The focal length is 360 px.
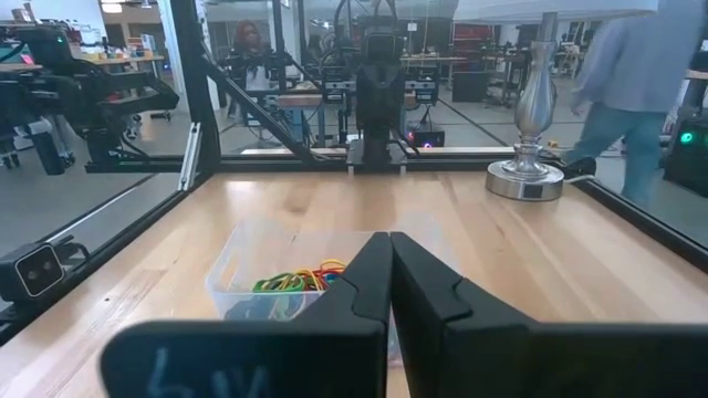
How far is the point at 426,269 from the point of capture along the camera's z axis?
81mm

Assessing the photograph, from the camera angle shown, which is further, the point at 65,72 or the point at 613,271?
the point at 65,72

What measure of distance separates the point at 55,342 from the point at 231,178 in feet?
1.502

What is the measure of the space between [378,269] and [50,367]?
358 millimetres

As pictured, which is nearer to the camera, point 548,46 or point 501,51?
point 548,46

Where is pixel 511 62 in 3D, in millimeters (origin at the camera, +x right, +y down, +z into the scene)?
(1714, -1458, 3834)

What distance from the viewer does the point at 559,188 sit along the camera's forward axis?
61.1 centimetres

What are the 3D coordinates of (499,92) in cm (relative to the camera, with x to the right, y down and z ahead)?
(162.2, -116.6, 393.7)

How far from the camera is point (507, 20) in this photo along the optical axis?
21.94 inches

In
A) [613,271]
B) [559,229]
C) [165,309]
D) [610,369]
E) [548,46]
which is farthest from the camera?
[548,46]

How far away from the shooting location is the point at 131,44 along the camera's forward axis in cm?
380.1

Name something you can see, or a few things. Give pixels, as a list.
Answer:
- bin [294,265]

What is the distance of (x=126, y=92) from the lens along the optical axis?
72.0 cm

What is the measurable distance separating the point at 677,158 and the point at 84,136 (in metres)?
3.703

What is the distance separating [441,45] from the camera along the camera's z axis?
12.018 ft

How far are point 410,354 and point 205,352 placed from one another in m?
0.059

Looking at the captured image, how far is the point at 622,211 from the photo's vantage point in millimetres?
544

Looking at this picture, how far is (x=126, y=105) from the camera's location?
718 millimetres
